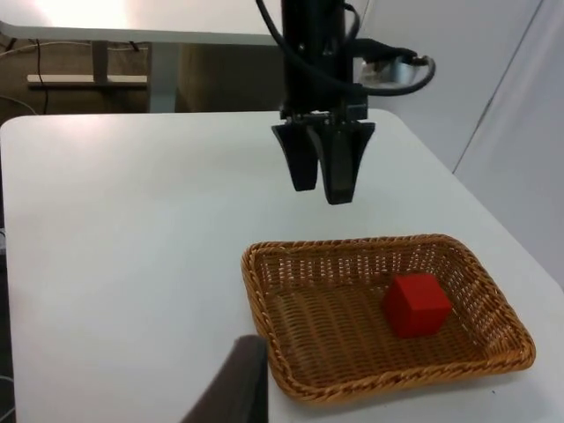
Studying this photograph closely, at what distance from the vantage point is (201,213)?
71.4 cm

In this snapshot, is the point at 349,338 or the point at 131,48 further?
the point at 131,48

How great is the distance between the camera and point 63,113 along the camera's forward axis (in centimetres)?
218.3

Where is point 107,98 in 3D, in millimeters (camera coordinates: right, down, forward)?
(-750, -555, 2333)

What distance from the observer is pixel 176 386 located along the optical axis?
0.52 metres

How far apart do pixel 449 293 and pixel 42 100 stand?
202.9 cm

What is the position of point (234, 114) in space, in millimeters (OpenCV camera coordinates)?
(-79, -193, 921)

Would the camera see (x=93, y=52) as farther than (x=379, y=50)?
Yes

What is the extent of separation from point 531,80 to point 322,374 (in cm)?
52.2

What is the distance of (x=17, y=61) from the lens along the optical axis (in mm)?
2396

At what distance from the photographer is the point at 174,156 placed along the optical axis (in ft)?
2.61

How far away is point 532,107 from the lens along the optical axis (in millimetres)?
771

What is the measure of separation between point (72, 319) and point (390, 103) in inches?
29.31

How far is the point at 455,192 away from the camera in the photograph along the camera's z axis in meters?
0.89

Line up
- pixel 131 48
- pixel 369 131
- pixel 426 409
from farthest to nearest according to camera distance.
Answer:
pixel 131 48 → pixel 426 409 → pixel 369 131

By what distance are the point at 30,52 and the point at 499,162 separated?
2319 mm

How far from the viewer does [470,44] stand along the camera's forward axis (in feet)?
2.82

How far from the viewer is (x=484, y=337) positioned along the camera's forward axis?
24.48 inches

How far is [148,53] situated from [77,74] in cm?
136.6

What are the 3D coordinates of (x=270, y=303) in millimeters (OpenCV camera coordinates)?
(-12, 87, 605)

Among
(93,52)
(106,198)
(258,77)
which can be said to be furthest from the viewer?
(93,52)

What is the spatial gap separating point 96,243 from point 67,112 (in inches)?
69.15

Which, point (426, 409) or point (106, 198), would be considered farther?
point (106, 198)
